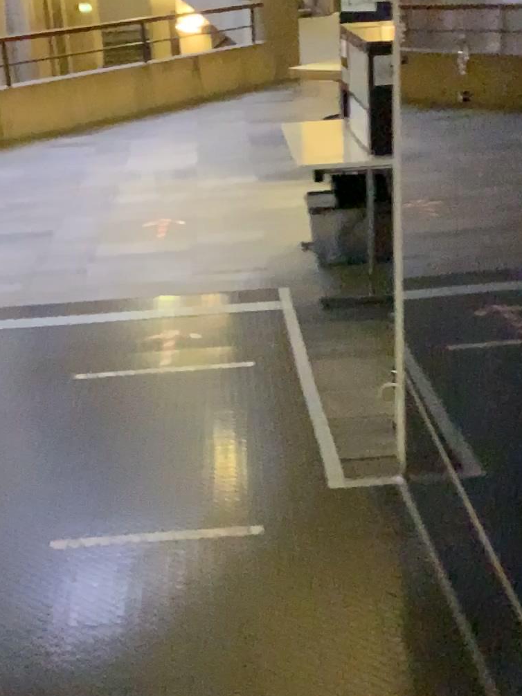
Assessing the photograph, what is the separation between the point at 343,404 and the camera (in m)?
4.10

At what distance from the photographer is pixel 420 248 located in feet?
8.19

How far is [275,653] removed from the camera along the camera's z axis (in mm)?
2477

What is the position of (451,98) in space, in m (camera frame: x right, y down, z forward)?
(0.38, -0.50, 2.21)

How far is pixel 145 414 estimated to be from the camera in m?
3.97

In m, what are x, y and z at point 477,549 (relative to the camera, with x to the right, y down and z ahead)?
(0.47, 0.44, 2.39)

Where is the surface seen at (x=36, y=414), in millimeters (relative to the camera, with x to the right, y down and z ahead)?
(-818, 244, 4036)

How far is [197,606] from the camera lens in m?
2.69

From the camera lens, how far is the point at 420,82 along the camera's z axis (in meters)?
2.38

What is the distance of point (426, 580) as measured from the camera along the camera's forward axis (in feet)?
9.05

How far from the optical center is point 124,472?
3509 mm

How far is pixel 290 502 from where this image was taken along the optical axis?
3.24m
